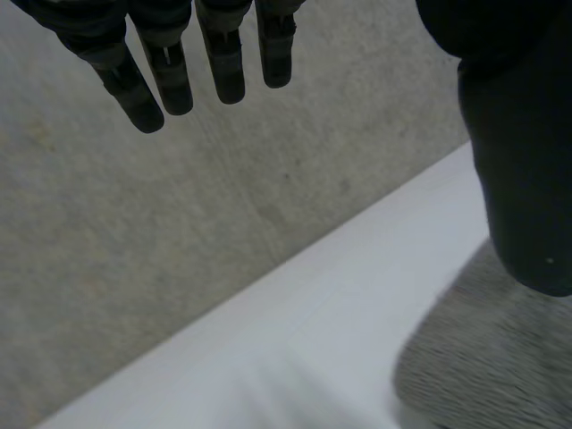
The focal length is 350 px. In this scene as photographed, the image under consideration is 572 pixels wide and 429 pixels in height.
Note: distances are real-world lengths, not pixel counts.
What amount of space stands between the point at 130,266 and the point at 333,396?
448mm

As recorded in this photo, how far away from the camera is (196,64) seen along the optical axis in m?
0.64

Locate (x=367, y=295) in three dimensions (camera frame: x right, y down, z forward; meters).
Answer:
(0.098, 0.094, 0.424)

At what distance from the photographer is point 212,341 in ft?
1.73

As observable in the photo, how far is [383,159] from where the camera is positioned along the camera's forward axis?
0.81 meters

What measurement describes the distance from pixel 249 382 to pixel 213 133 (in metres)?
0.45

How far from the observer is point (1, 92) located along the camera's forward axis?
53.5 cm

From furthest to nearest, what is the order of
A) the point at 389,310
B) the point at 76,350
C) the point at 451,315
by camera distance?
the point at 76,350, the point at 389,310, the point at 451,315

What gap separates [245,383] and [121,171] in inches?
16.44

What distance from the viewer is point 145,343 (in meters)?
0.62

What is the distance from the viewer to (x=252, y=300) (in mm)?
604

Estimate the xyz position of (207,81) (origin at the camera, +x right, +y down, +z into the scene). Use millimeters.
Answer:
(-148, -254, 653)

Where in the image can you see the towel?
(492, 366)

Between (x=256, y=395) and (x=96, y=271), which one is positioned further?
(x=96, y=271)

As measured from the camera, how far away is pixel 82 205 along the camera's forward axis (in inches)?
22.82

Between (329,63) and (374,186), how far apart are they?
28.7 cm

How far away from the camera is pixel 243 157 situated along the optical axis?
2.248ft

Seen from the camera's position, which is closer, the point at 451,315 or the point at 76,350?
the point at 451,315
